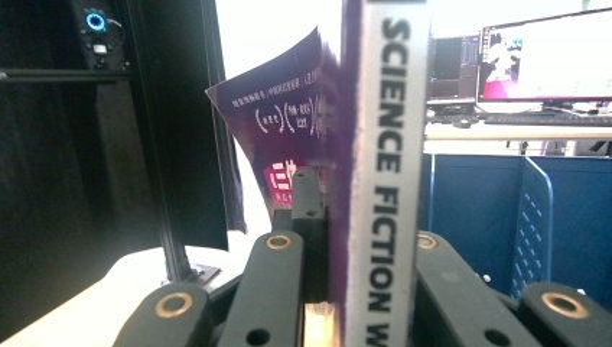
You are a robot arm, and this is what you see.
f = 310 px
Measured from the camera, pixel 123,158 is 143.7cm away.
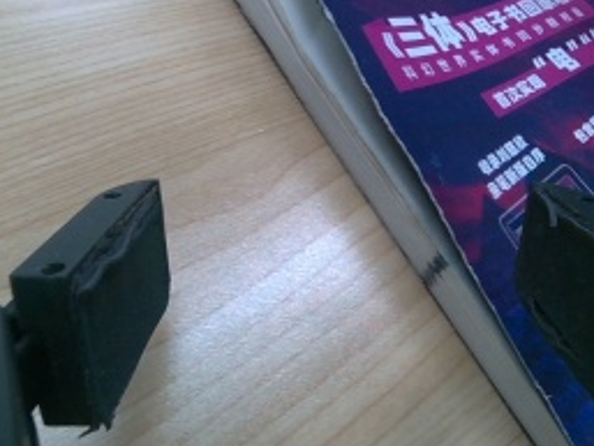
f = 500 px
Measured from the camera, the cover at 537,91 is 16.7cm away.
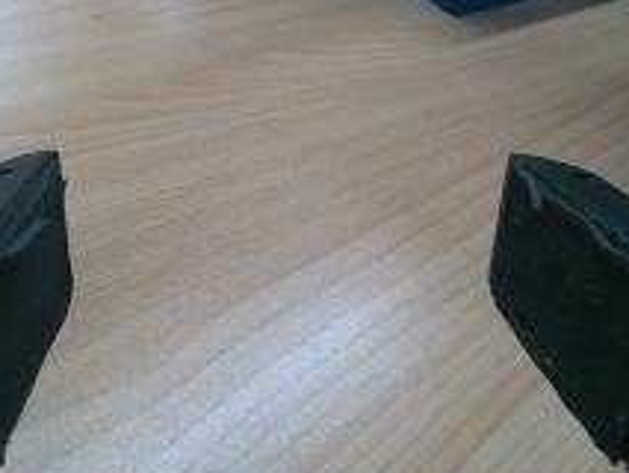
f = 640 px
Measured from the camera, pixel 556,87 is 34.2cm away.
